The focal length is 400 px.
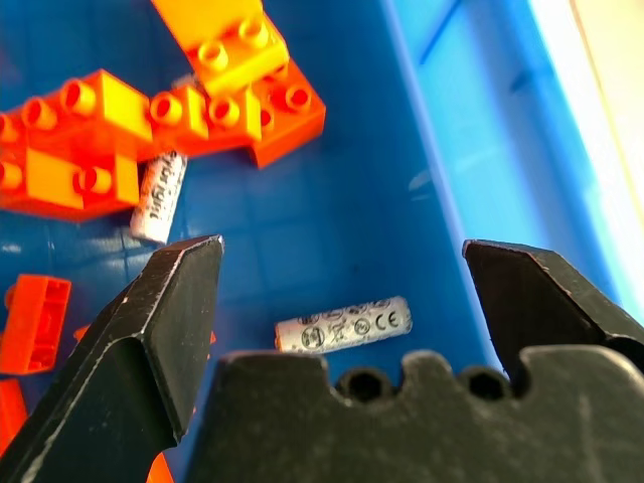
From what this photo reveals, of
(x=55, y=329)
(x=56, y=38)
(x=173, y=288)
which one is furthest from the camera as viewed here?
(x=56, y=38)

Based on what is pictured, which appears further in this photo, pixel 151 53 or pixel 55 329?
pixel 151 53

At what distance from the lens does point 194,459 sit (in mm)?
41

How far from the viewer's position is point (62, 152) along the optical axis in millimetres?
125

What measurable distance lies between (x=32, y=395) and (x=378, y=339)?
119mm

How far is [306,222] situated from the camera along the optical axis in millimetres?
154

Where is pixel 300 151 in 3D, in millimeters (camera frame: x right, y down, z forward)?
(-7, -36, 159)

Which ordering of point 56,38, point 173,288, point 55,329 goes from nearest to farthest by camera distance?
point 173,288 → point 55,329 → point 56,38

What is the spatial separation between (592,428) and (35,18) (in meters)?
0.219

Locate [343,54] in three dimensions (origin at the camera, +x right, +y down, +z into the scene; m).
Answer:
(0.011, -0.078, 0.166)

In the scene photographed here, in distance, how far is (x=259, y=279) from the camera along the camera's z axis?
0.148 m

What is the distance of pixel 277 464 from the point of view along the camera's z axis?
0.133 ft

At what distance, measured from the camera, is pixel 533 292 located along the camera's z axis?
7.3 centimetres

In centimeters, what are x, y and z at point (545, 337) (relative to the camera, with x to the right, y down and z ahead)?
(4.0, 1.7, 7.0)

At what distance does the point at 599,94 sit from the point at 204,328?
0.167 meters

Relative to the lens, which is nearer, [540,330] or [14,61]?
[540,330]

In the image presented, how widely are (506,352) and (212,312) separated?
6.5cm

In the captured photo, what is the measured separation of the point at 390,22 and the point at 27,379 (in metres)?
0.193

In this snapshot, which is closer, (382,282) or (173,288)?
(173,288)

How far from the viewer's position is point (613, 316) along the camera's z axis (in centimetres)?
6.1

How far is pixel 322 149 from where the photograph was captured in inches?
6.29

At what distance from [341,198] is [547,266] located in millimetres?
93

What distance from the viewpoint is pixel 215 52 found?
0.130m
